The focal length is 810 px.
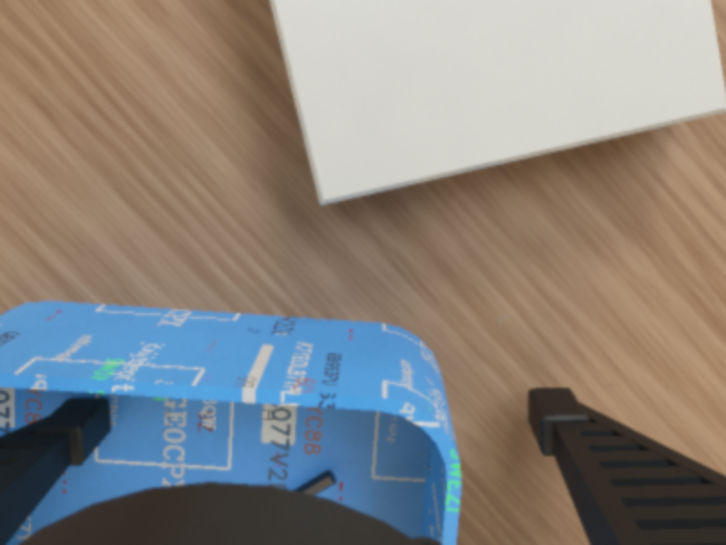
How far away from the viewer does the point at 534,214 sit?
152mm

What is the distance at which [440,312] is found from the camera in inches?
6.16

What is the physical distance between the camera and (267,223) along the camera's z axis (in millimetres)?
153

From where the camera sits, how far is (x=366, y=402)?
0.395 feet

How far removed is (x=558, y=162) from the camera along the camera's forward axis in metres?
0.150

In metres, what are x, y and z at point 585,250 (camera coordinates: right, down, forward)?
(0.042, -0.004, 0.153)

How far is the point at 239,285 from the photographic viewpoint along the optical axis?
0.156 m

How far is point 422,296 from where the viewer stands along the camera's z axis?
15.6 cm

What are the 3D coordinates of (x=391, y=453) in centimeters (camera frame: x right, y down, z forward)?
(0.6, 3.5, 16.0)

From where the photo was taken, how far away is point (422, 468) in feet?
0.526

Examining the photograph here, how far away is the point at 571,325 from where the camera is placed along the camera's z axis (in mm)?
157
